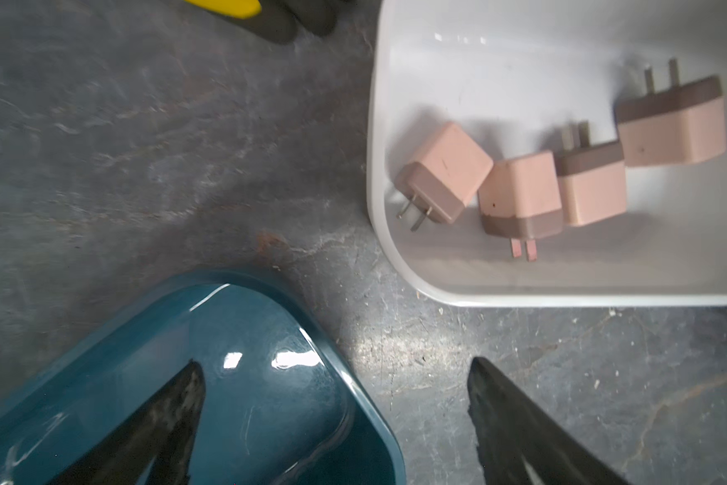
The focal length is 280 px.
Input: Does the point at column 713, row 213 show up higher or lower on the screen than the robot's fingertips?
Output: higher
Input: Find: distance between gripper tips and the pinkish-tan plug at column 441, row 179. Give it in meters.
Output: 0.123
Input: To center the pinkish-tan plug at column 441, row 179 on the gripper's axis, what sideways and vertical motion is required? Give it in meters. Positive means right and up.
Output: (0.065, 0.038)
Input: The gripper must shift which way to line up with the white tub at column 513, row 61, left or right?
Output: right
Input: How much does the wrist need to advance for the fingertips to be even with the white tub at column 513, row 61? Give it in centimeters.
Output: 15.5
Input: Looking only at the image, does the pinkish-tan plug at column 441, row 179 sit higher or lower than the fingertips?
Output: higher
